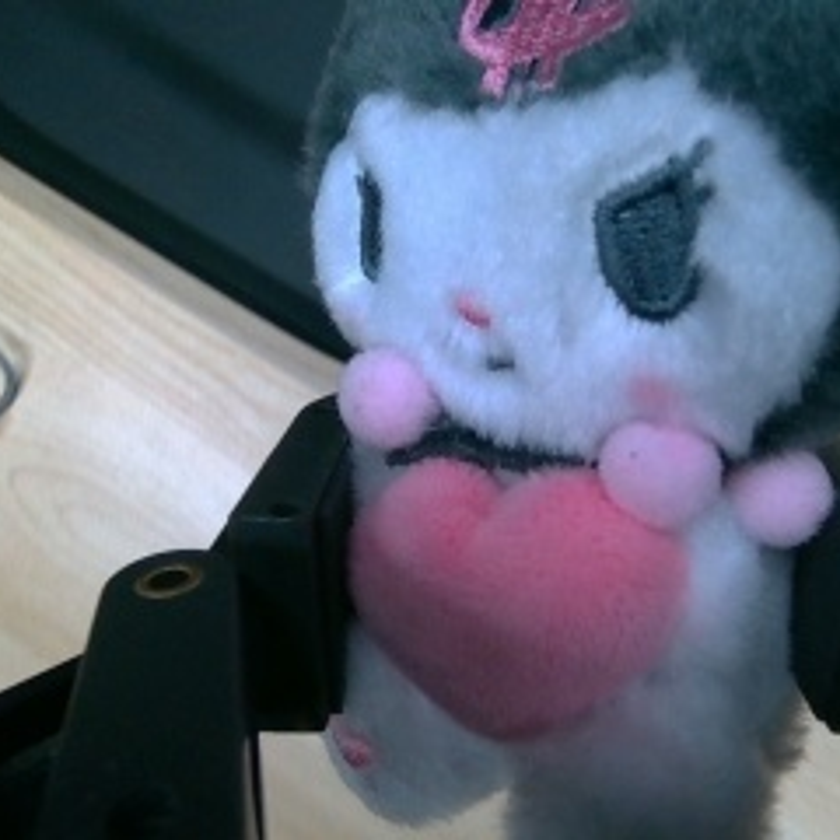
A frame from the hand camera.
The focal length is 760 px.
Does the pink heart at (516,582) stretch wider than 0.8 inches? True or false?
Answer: true
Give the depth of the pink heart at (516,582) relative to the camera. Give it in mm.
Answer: 73
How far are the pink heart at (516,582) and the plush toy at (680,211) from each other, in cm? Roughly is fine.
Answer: 4
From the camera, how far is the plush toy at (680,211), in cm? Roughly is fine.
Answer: 6
